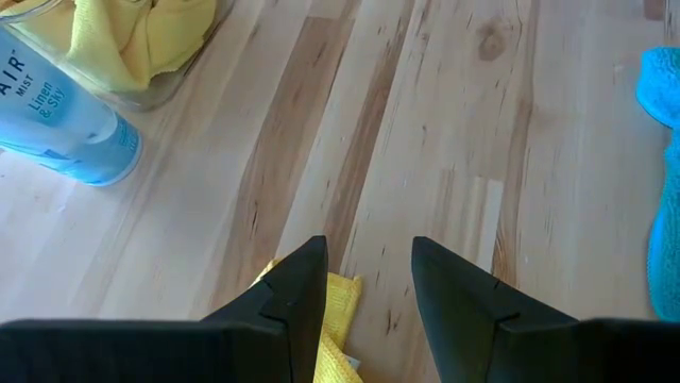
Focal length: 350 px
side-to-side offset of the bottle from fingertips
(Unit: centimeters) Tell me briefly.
For the bottle: 18.3 cm to the left.

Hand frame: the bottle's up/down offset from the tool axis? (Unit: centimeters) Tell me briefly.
It's 2.2 cm up.

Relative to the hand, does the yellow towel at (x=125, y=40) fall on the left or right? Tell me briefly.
Hmm, left.

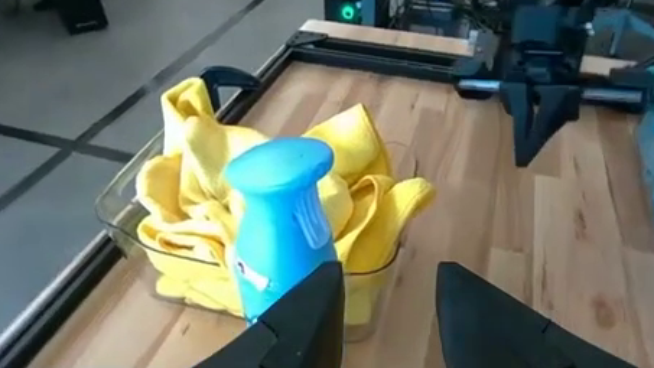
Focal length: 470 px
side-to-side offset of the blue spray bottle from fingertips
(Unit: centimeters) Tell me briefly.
For the blue spray bottle: 4.3 cm to the left.

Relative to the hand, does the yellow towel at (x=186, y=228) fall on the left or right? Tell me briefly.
Hmm, left.

